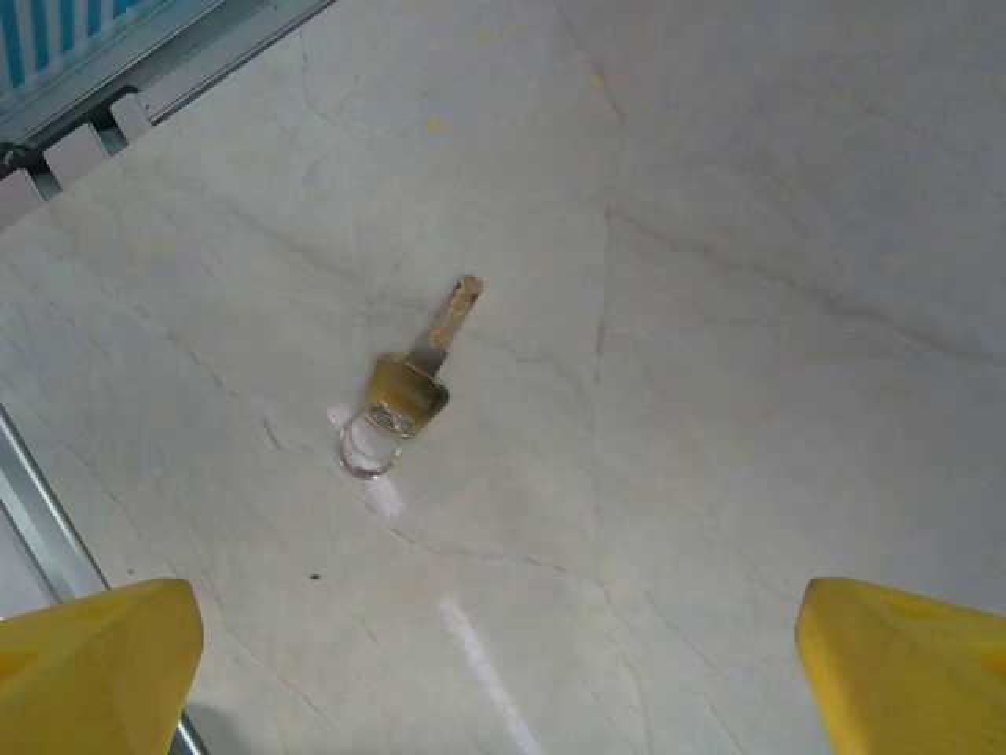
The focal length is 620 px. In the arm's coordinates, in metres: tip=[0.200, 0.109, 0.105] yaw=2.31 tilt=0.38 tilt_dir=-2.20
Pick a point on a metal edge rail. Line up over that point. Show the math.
Metal edge rail: at (32, 505)
Spot straight below the gripper: (522, 470)
Offset right in the image ≈ -0.166 m
Offset up in the image ≈ -0.015 m
Image right, in the arm's axes = (cos(yaw), sin(yaw)) = (cos(2.31), sin(2.31)) = (-0.674, 0.739)
Image up, in the arm's axes = (-sin(yaw), cos(yaw)) = (-0.739, -0.674)
Move = offset right * image right + offset up * image up = -0.166 * (-0.674, 0.739) + (-0.015) * (-0.739, -0.674) = (0.123, -0.113) m
New position = tip + move = (0.200, 0.109) + (0.123, -0.113) = (0.323, -0.004) m
Distance to move = sqrt(0.123^2 + (-0.113)^2) = 0.167 m
Already lined up (within 0.02 m)? 0.167 >= 0.02, so no
